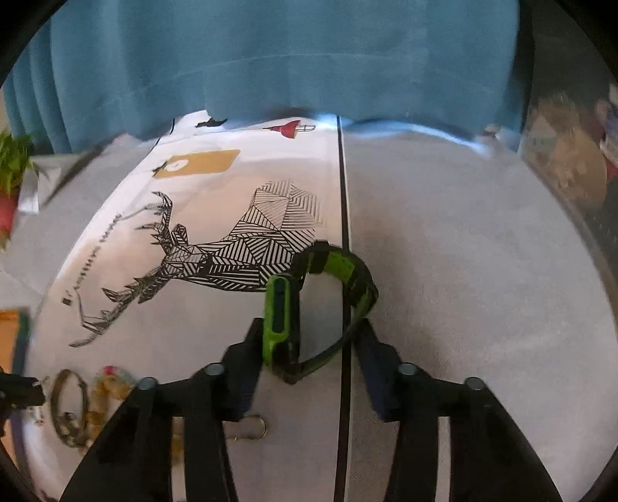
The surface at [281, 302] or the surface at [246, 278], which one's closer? The surface at [281, 302].
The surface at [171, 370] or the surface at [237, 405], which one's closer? The surface at [237, 405].
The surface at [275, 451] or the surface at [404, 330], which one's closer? The surface at [275, 451].
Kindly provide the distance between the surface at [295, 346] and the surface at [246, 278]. 0.069m.
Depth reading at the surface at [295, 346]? 0.091m.
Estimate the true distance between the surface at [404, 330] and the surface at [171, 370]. 0.133m.
